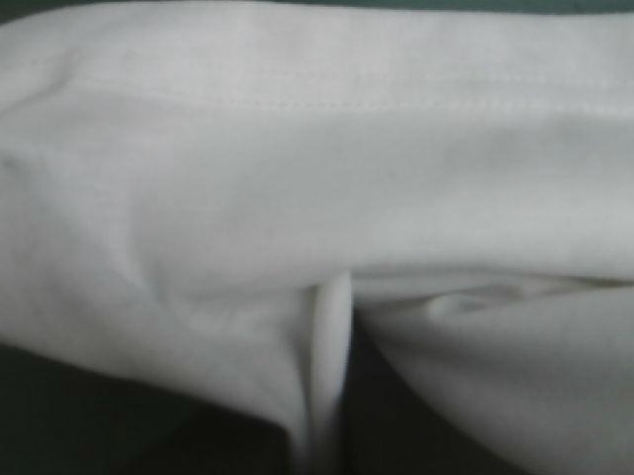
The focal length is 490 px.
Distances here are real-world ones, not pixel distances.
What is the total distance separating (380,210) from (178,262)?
0.038 metres

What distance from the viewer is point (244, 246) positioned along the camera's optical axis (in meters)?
0.088

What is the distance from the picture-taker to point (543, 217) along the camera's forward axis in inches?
3.56

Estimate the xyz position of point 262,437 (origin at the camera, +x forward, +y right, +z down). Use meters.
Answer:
(0.068, -0.007, 0.027)

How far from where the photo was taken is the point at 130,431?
124 millimetres

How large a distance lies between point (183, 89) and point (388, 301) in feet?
0.190

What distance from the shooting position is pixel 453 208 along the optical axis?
90 millimetres

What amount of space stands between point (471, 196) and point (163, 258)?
0.058 m

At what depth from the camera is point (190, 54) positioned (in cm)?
9.3

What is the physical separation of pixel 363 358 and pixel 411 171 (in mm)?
36

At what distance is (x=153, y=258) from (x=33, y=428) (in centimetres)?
6.7

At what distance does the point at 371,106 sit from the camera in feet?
0.313

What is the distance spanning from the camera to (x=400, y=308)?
98 millimetres

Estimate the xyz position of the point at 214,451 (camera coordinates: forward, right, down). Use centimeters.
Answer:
(6.4, -1.3, 2.7)

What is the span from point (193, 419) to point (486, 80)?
0.080 metres

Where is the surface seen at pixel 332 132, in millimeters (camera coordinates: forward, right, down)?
(94, 3, -20)

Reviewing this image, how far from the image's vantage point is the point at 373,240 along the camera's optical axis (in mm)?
89

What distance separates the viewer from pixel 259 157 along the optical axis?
0.307ft
